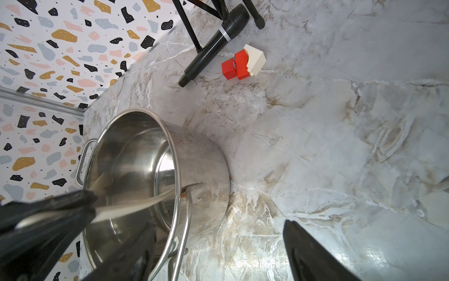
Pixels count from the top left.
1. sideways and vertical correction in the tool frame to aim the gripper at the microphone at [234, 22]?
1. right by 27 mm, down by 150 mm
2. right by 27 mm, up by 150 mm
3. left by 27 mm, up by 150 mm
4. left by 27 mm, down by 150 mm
2
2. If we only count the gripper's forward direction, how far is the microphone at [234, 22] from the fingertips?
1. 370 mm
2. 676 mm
1
